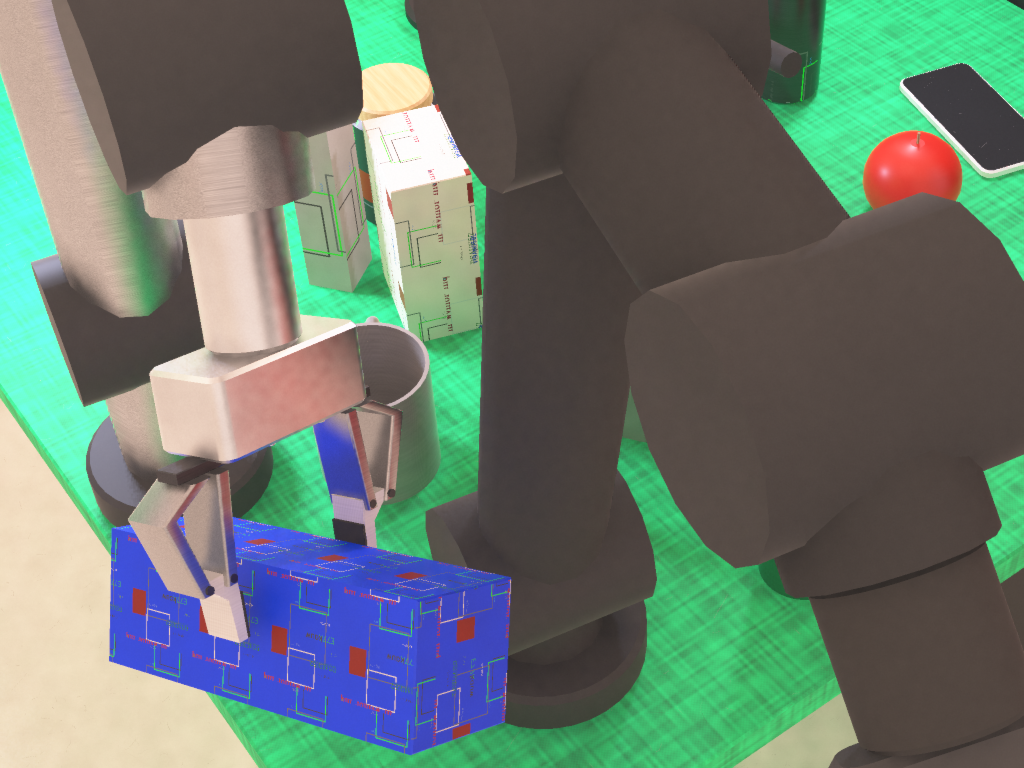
The box at (334, 214) appears at a camera distance of 1352 mm.
Depth comparison of the phone at (970, 117) and the spot at pixel (405, 755): the farther is the phone at (970, 117).
Seen from the camera, the spot at pixel (970, 255) lies at a depth of 583 mm.
Of the pair the spot at pixel (362, 214) and the spot at pixel (595, 646), the one farther out is the spot at pixel (362, 214).
Measured from the camera, the farther of the spot at pixel (414, 219) and the spot at pixel (494, 559) is the spot at pixel (414, 219).
As far as I can tell, the spot at pixel (532, 533) is 978 mm from the camera.
The phone at (970, 117) and the box at (334, 214) sit about 589 mm from each other.
